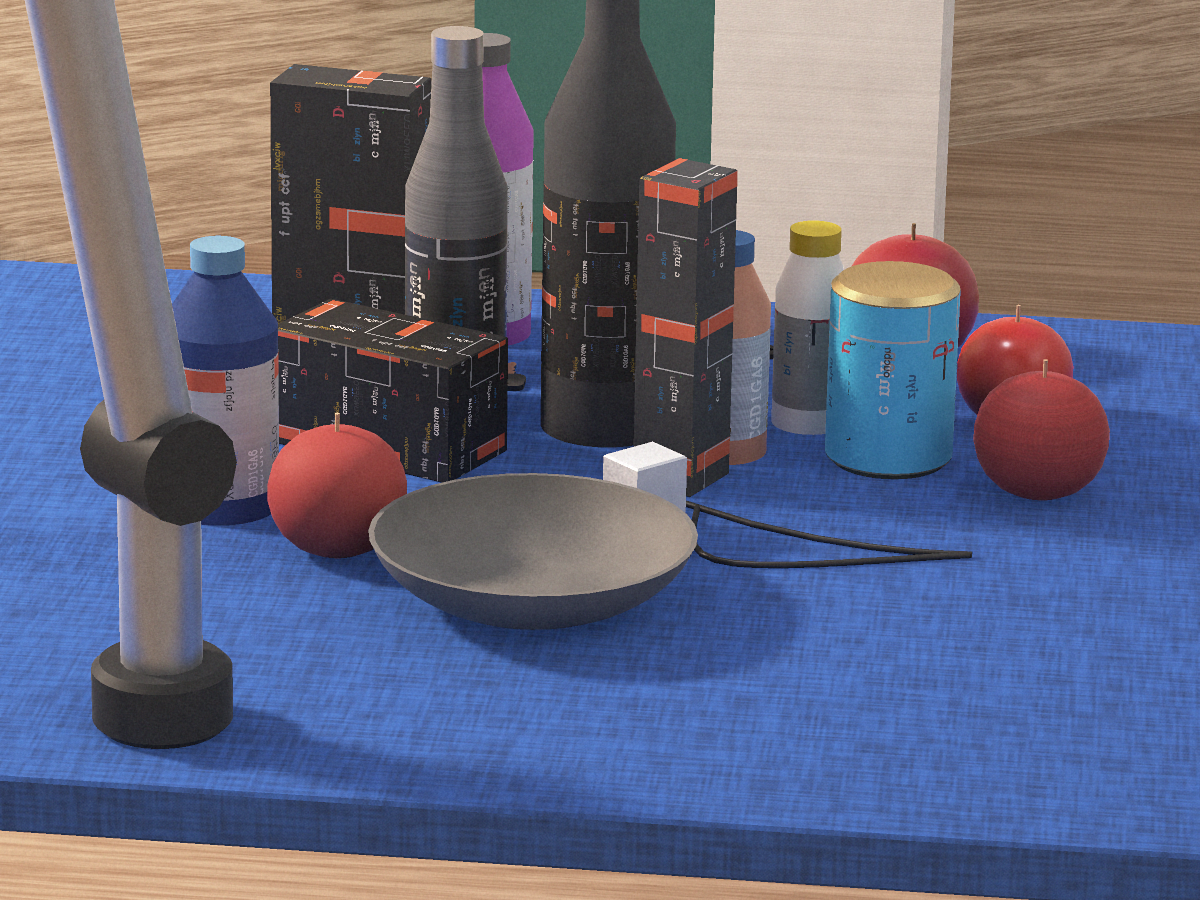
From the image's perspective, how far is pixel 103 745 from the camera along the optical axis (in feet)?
7.52

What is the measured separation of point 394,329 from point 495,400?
0.235ft

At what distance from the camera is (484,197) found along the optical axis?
2.68 metres

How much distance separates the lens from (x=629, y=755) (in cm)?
229.2

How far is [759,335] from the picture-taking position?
2.65 meters

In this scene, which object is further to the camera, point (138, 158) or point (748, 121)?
point (748, 121)

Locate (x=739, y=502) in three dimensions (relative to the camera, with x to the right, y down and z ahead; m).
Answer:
(0.079, 0.030, 2.614)

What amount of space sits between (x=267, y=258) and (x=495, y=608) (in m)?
2.88

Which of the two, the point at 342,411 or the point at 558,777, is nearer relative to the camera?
the point at 558,777

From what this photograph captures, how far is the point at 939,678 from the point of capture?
2388 mm

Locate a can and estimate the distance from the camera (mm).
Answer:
(892,369), 2624 mm

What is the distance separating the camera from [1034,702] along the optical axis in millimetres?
2361

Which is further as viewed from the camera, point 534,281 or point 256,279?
point 534,281

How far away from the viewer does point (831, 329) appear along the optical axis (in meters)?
2.65

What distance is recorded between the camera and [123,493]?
225.6 cm

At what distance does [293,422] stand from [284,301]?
0.471 ft

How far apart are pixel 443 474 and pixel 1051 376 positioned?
35.0 centimetres

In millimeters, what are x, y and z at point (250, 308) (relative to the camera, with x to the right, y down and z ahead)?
(-192, -78, 2542)
